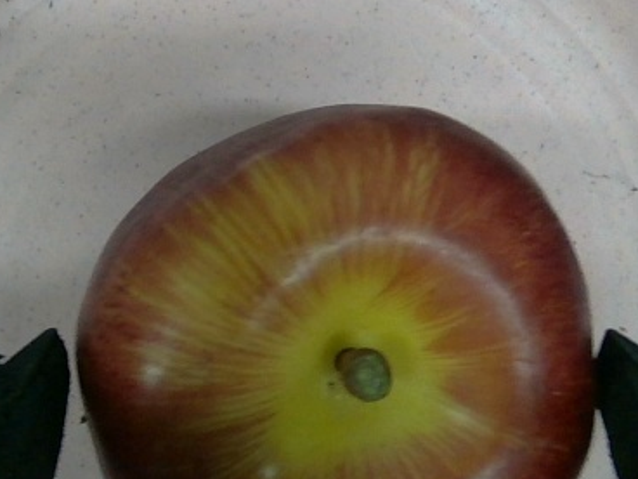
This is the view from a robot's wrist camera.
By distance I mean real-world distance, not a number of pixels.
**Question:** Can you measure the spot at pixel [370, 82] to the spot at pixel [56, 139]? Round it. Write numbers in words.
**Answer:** three inches

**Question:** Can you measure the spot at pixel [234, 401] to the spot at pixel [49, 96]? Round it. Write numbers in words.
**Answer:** four inches

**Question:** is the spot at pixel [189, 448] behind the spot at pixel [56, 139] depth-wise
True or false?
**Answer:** false

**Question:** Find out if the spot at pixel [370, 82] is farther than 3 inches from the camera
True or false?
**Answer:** true

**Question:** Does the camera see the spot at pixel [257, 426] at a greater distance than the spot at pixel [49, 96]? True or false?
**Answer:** false

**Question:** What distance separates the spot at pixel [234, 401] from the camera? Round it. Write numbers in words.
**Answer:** three inches

